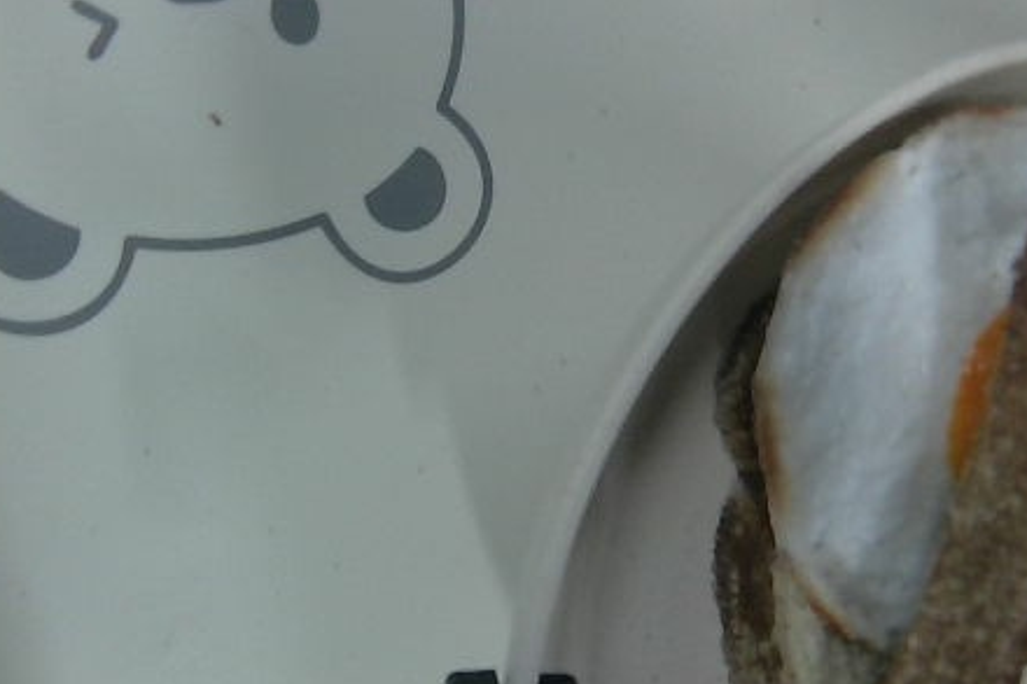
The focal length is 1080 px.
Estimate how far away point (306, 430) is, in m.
0.198
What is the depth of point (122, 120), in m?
0.187
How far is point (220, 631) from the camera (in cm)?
19.7
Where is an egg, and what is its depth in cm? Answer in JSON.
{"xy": [897, 281], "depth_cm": 19.5}
